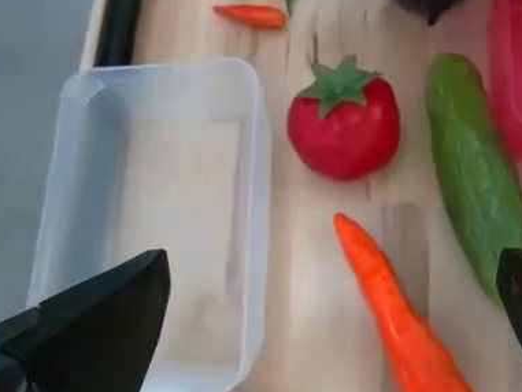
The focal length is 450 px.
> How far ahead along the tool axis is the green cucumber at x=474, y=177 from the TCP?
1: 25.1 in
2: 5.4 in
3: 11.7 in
2
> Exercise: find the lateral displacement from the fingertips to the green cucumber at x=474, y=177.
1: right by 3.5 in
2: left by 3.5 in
1
